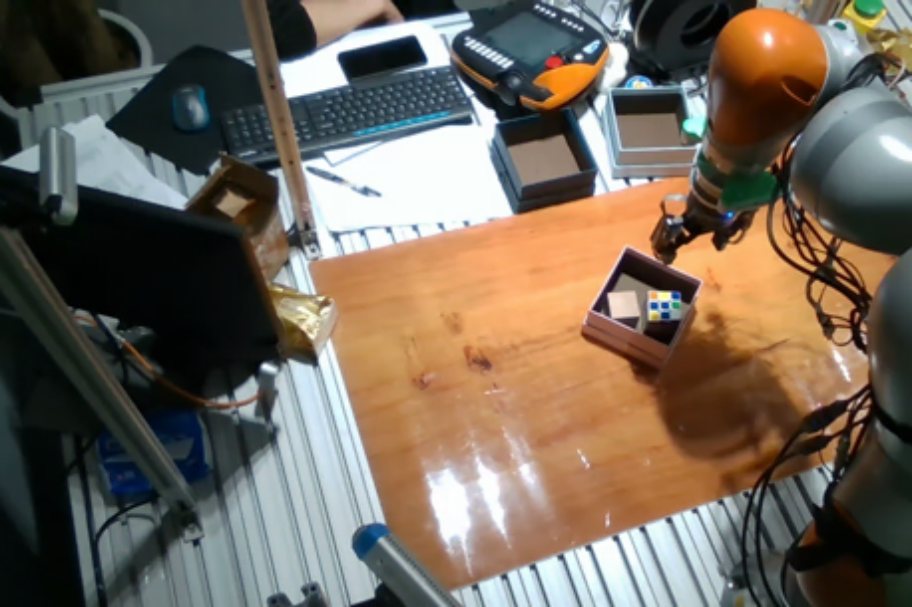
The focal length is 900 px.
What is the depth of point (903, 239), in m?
0.84
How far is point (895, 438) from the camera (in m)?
0.84
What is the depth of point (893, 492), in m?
0.87
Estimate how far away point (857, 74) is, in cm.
98.3
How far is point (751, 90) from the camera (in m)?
0.96
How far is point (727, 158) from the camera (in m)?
1.08
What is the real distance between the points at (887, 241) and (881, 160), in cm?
7.7
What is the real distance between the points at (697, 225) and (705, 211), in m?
0.05
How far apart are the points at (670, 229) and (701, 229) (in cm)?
4.8
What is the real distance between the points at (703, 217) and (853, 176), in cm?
38.8
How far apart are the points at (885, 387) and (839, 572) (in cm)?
25.1
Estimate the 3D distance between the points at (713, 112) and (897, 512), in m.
0.49
